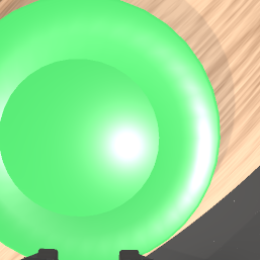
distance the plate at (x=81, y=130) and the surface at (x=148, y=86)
It's about 0.072 meters.
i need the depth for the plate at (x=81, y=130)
It's about 0.230 meters away.
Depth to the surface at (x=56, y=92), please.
It's roughly 0.222 meters from the lens.
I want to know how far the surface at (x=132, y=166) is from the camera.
0.241 meters, roughly.
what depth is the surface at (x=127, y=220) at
Its depth is about 0.245 meters.
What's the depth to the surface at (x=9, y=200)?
It's about 0.227 meters away.
